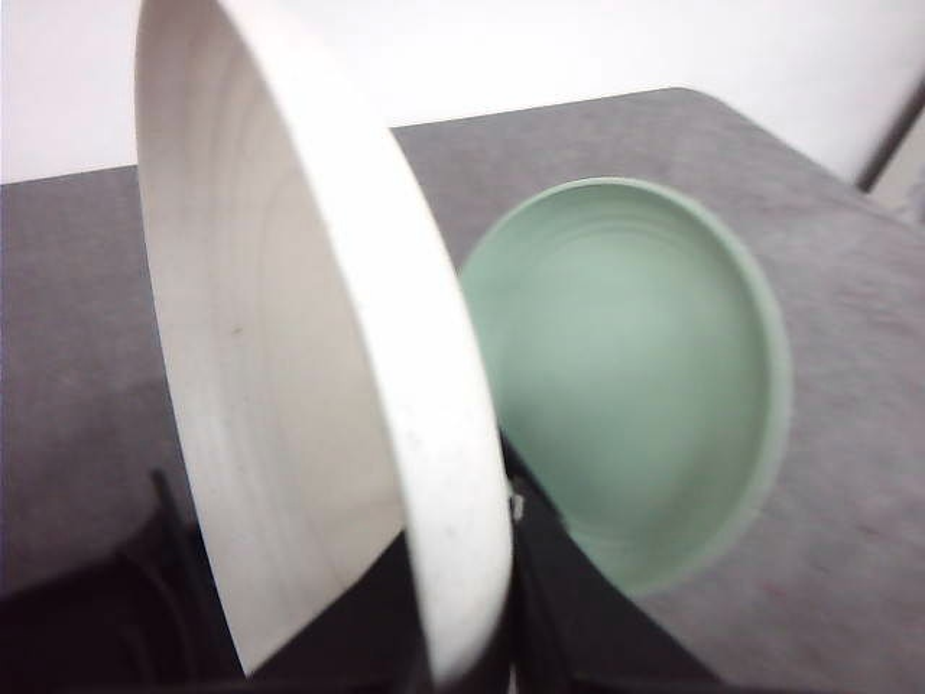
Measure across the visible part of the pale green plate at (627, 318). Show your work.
Physical size ≈ 18.2 cm
Edges: (533, 198), (745, 525)
Apparent size = √((745 − 533)² + (525 − 198)²) = 390 px
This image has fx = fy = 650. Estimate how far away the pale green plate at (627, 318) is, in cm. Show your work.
Depth = focal length × physical size ÷ apparent size = 650 × 18.2 ÷ 390 = 30.3 cm
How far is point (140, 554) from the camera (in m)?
0.31
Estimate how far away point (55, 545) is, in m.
0.33
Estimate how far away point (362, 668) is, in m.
0.07
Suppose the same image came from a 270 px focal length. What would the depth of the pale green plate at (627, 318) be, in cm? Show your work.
Depth = focal length × physical size ÷ apparent size = 270 × 18.2 ÷ 390 = 12.6 cm
